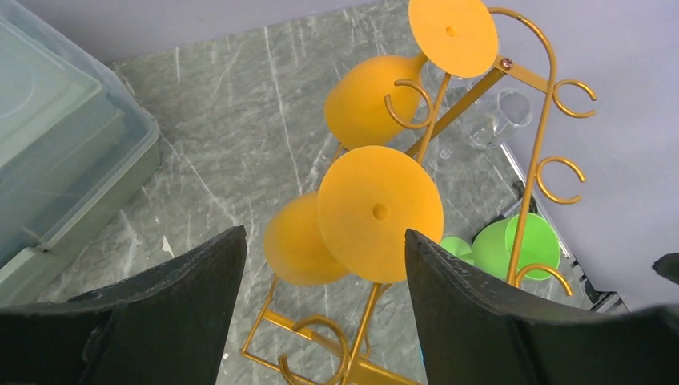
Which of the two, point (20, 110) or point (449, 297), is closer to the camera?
point (449, 297)

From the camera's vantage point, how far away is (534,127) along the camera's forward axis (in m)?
0.661

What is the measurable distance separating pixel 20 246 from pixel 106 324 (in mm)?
356

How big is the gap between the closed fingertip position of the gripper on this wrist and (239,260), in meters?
0.037

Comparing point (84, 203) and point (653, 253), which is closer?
point (84, 203)

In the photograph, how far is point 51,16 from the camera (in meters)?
0.412

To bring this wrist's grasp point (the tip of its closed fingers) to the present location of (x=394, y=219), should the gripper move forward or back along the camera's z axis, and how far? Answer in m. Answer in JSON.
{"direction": "forward", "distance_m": 0.040}

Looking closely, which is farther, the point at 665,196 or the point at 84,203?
the point at 665,196

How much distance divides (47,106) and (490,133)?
51.1 centimetres

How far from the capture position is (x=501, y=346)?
0.198 ft

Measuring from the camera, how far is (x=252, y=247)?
49.0 cm

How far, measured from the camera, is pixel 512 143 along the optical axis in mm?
701

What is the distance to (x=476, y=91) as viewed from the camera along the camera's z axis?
0.283 metres

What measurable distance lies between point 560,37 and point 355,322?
558 millimetres

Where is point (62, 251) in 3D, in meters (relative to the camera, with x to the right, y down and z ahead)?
(-0.295, 0.060, 0.365)

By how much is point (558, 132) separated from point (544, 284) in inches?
10.80

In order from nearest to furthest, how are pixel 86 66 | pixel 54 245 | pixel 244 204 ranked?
pixel 86 66 → pixel 54 245 → pixel 244 204

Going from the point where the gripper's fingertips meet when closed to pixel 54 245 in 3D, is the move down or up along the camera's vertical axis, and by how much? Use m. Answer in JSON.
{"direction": "down", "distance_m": 0.032}

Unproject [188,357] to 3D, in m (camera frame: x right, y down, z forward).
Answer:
(-0.040, 0.043, 0.092)

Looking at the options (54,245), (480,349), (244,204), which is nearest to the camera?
(480,349)

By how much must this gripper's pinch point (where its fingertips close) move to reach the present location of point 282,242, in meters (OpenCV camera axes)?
(-0.039, 0.021, 0.126)

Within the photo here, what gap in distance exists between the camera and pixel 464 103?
0.300 m

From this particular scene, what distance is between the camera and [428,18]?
233mm

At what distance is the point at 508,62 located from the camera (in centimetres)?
25.2

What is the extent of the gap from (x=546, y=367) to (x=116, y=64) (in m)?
0.620

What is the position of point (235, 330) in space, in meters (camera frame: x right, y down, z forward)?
(-0.136, 0.180, 0.455)

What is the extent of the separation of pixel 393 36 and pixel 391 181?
56.9 centimetres
